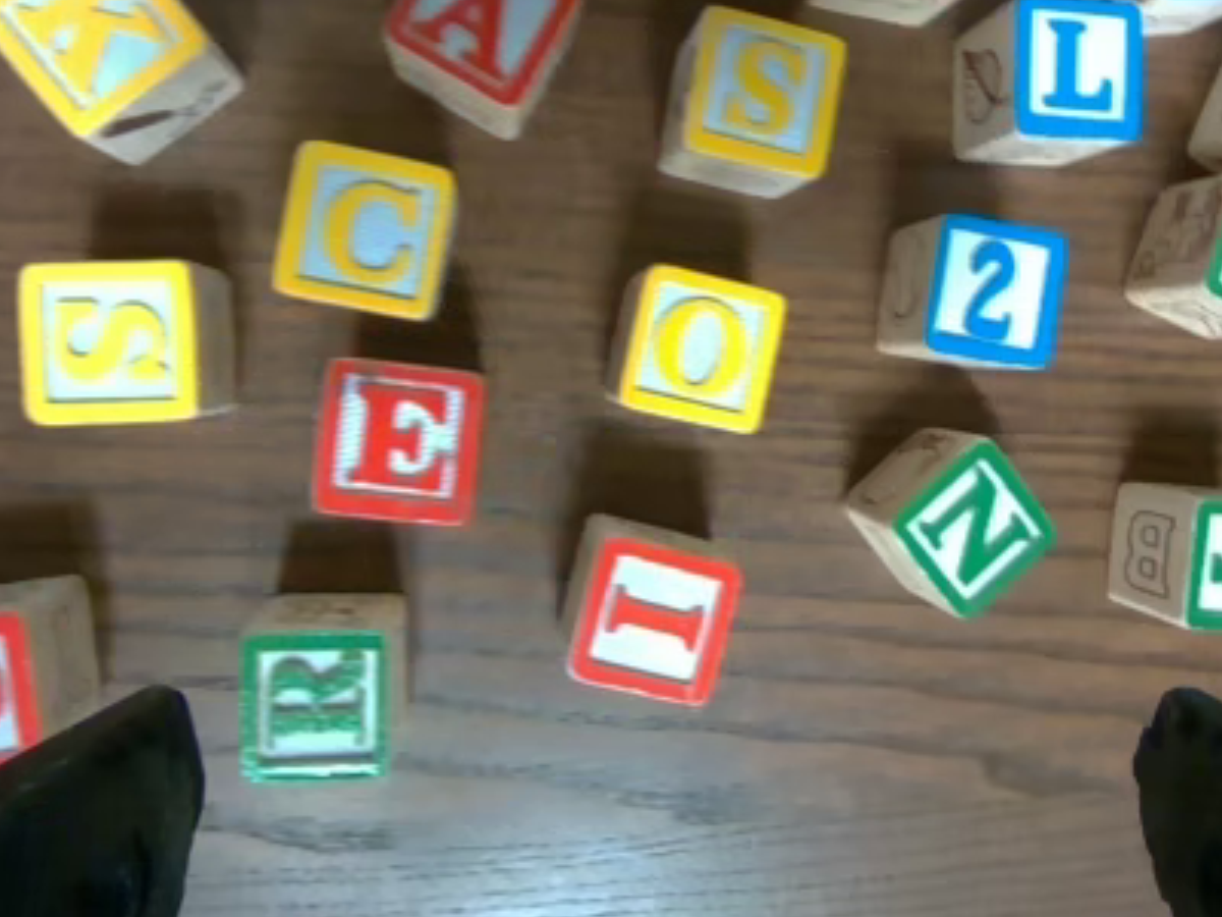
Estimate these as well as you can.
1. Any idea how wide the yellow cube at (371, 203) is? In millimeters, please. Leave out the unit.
31
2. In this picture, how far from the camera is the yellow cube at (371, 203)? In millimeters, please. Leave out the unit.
189
